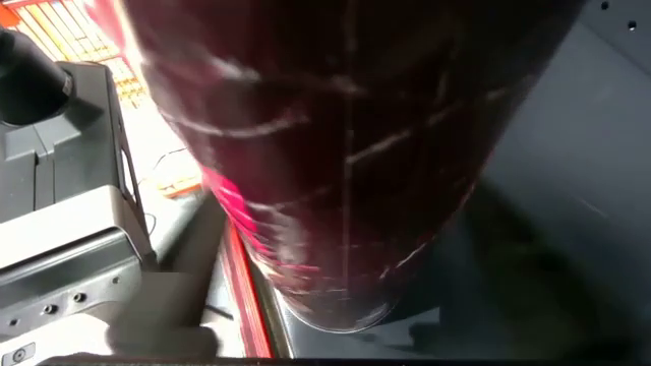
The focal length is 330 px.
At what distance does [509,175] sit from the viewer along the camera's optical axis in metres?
0.21

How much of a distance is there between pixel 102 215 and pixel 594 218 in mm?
388

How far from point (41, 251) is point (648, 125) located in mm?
483

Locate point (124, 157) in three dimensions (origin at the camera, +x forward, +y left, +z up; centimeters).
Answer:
(36.5, 21.9, 2.8)

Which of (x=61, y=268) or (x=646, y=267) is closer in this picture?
(x=646, y=267)

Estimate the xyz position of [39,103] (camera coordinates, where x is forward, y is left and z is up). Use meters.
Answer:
(0.348, 0.299, 0.084)

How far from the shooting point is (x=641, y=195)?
7.65 inches

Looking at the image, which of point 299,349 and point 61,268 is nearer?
point 299,349

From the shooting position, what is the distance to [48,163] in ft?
1.15

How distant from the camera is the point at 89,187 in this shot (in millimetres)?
335

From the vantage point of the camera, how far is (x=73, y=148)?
36.0 cm

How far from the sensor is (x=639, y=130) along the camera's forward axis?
0.21 m

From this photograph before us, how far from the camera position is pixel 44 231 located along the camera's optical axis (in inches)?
12.18

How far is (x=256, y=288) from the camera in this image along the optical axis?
0.18 m

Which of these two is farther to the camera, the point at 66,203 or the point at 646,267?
the point at 66,203

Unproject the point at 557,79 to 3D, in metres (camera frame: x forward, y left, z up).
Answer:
(0.241, -0.171, 0.075)

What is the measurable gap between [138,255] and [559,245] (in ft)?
1.11

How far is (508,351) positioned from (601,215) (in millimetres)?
101

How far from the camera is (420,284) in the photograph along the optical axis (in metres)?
0.18

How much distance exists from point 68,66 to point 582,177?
1.709 feet

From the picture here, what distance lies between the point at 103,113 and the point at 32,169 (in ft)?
0.30
